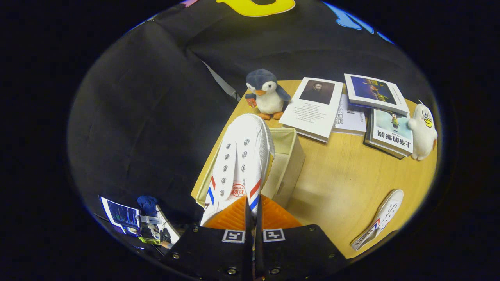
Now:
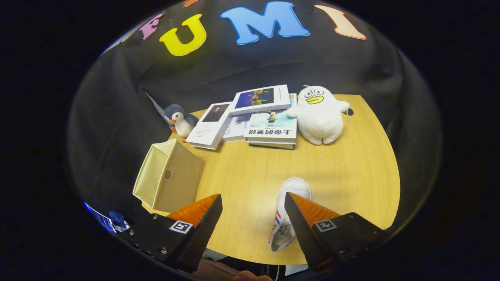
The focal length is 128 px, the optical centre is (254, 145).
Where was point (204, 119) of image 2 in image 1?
[301, 96]
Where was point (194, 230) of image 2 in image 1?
on the gripper
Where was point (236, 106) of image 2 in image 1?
[356, 93]
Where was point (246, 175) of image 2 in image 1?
[360, 181]
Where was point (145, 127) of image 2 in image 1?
[198, 97]
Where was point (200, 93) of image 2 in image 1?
[280, 62]
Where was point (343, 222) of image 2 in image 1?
on the gripper
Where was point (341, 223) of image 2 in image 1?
on the gripper
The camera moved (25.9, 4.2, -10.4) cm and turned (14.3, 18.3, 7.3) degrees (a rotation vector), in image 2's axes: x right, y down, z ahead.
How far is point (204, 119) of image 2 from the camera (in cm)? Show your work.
Match in image 1: (301, 96)
Lens distortion: too large to triangulate
Depth by eye ≈ 58.8 cm
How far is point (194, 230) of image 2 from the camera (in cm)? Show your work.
Match in image 1: it moves with the camera, so can't triangulate
Depth by eye ≈ 6.5 cm
